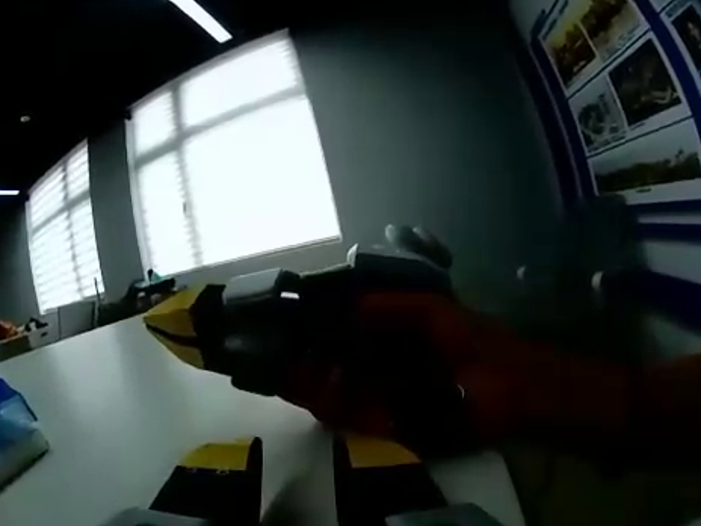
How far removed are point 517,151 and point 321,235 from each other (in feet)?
4.740

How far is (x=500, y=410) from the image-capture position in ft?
0.385

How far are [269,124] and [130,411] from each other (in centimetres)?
227.0

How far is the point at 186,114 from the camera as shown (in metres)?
2.241

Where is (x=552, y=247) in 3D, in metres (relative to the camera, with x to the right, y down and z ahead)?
(1.345, -0.131, 1.818)

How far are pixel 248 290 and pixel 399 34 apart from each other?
2.430m

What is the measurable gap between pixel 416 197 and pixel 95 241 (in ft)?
9.625

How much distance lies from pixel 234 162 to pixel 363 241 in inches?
44.17

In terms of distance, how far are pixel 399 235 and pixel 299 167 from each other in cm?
203.4

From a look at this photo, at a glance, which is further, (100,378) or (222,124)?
(222,124)

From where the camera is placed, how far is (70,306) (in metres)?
1.606

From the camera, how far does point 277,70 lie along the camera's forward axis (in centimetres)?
209.0

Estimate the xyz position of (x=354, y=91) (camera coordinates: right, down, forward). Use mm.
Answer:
(59, -1165, 1958)

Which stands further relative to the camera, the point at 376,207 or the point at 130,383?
the point at 376,207

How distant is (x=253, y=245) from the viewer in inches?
86.88

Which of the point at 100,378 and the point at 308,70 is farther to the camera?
the point at 308,70

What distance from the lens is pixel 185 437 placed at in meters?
0.161

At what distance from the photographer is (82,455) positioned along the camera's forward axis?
0.126 metres

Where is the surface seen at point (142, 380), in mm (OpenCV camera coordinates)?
(-230, 129, 285)

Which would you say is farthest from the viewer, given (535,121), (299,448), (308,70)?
(308,70)

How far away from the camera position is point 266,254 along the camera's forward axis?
2.143 metres

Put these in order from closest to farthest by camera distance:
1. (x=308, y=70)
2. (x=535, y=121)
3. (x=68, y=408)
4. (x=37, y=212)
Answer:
(x=68, y=408) → (x=535, y=121) → (x=308, y=70) → (x=37, y=212)

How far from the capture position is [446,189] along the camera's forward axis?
1.910 metres
